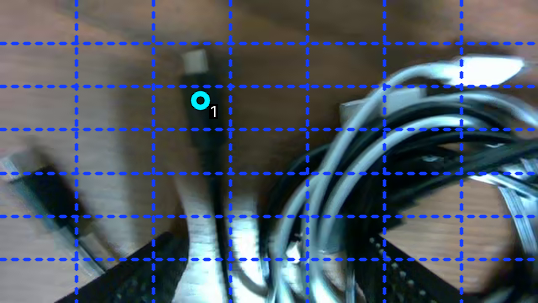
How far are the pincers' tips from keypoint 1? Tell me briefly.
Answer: 5.5 centimeters, roughly.
